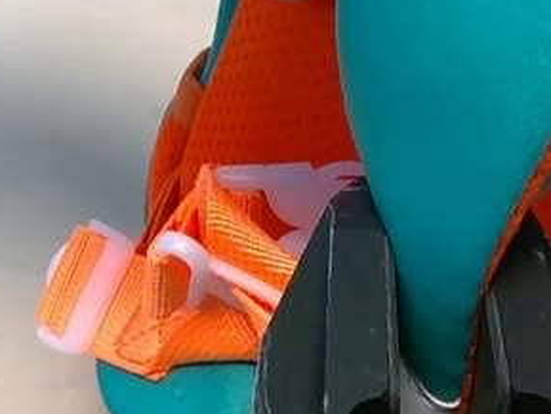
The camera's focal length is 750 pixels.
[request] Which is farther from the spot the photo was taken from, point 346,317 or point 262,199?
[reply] It would be point 262,199.
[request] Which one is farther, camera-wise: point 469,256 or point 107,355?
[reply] Looks like point 107,355.
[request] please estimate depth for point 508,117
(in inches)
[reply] I'd say 3.3 inches.
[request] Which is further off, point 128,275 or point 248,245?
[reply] It would be point 128,275.
